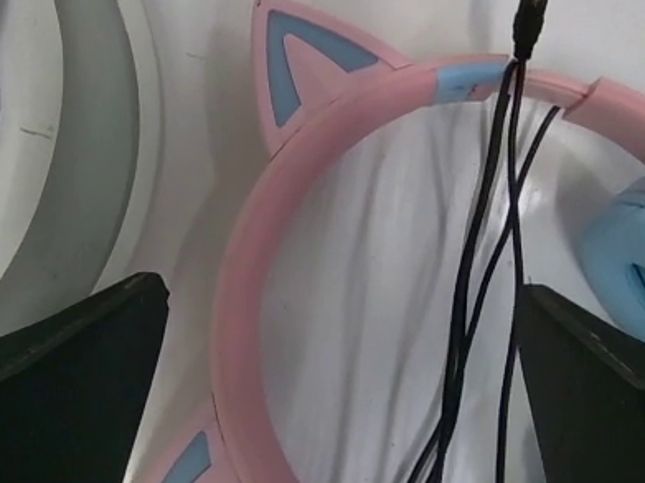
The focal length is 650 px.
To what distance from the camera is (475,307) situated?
0.754 feet

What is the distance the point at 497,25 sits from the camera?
239 millimetres

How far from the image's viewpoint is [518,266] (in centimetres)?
23.3

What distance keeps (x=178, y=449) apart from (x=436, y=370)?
9.0 centimetres

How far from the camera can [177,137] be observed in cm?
21.6

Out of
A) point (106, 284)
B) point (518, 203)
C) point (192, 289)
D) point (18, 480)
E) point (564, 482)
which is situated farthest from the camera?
point (518, 203)

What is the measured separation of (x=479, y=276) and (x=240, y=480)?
0.107 metres

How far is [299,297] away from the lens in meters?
0.219

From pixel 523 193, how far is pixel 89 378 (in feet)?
0.565

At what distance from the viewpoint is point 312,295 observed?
22.0 centimetres

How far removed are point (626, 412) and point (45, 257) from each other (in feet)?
0.475

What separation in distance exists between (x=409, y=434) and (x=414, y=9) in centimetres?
15.2

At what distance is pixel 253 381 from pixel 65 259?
62 mm

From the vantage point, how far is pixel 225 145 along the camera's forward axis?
218 mm

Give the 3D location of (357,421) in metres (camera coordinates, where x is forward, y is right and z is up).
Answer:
(0.220, 0.012, -0.060)

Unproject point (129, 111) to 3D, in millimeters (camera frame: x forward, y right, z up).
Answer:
(173, -51, 34)

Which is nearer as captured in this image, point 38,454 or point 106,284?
point 38,454

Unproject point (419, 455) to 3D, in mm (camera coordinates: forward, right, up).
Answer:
(223, 34, -74)

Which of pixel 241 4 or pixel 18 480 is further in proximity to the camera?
pixel 241 4

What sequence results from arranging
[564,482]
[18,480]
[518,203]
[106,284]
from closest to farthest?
[18,480], [564,482], [106,284], [518,203]

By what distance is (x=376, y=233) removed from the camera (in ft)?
0.740

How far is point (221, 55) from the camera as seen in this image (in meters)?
0.220

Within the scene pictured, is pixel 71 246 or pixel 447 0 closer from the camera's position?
pixel 71 246
